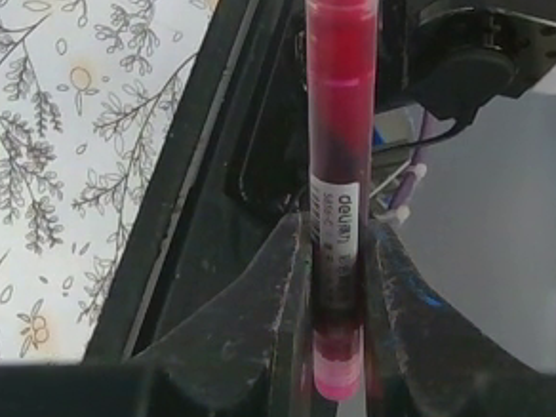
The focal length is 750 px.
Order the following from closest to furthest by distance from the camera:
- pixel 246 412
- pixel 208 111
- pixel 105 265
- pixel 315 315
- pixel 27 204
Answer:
pixel 246 412 → pixel 315 315 → pixel 27 204 → pixel 105 265 → pixel 208 111

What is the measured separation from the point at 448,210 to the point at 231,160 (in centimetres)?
20.7

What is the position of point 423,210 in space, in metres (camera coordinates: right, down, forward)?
(0.094, 0.001, 0.476)

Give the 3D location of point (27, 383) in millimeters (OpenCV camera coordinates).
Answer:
(-11, 8, 35)

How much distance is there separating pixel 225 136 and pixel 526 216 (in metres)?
0.344

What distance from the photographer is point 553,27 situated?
285 mm

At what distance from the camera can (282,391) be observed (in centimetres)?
8.2

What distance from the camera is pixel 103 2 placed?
0.305 metres

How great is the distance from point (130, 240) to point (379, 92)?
14.4cm

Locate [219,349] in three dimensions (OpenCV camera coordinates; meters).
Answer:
(-0.006, 0.015, 0.084)

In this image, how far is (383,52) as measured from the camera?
1.153 ft

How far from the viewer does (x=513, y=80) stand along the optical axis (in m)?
0.316

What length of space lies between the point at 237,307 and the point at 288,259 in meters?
0.021

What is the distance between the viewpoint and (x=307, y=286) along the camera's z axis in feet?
0.382

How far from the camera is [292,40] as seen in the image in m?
0.386

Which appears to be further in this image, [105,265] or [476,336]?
[105,265]

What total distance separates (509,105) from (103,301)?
43.3 centimetres

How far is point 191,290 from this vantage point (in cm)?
32.0

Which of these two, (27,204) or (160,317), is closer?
(27,204)

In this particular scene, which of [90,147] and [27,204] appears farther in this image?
[90,147]

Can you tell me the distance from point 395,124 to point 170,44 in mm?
171

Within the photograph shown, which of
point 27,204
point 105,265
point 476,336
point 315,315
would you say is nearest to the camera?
point 476,336

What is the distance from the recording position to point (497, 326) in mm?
531
